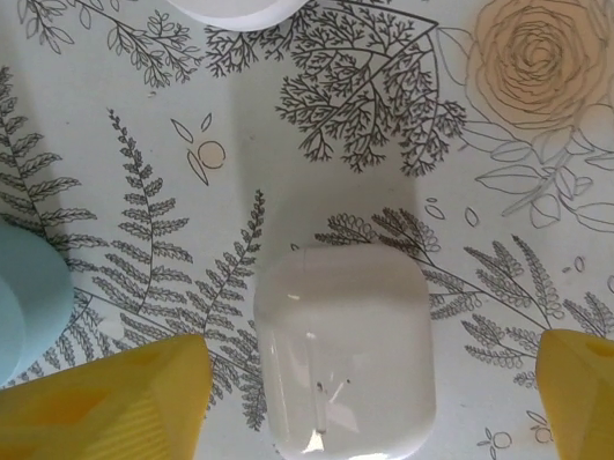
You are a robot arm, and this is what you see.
Input: I'm trying to aim at the light blue case near (x=24, y=298) — tell me the sideways and up/down shift. Use centimeters. Roughly is fine. Answer in JSON. Use signs: + is right and down.
Output: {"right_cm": -8, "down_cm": 0}
Input: What forward distance along the approach axis separates the fingertips from the white square case near (x=346, y=350) (centimeters)? Roughly is fine. Answer in JSON.
Output: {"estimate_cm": 1}
Input: Tell me the distance from the camera to the light blue case near (x=24, y=298). Use centimeters. Roughly is fine. Answer in JSON.
Output: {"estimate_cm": 10}
